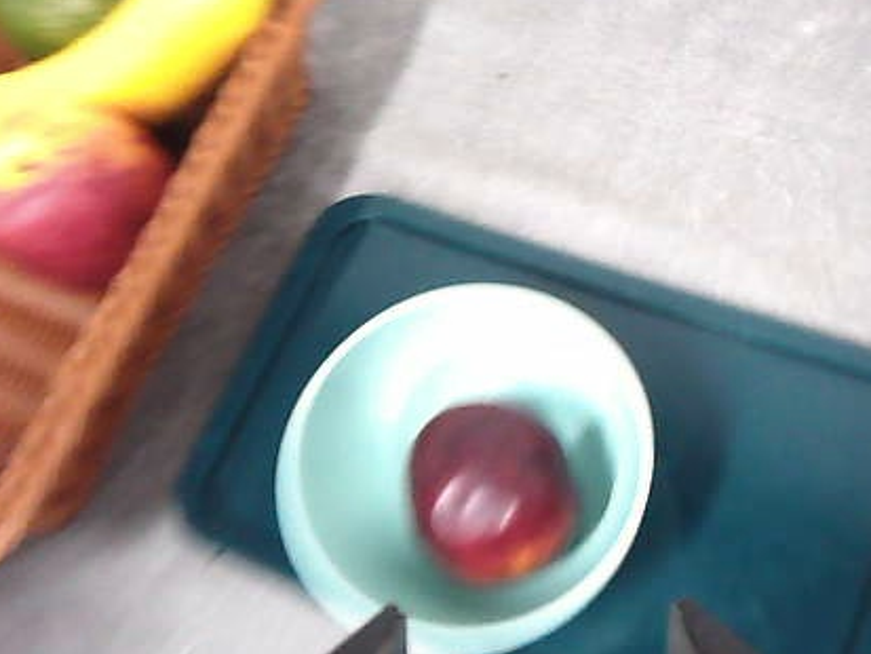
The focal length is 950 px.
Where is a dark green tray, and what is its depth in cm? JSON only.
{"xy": [808, 450], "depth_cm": 33.9}
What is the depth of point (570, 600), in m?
0.287
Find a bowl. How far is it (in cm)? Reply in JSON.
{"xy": [477, 340], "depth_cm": 34.0}
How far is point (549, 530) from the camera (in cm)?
30.2
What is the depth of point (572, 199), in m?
0.392
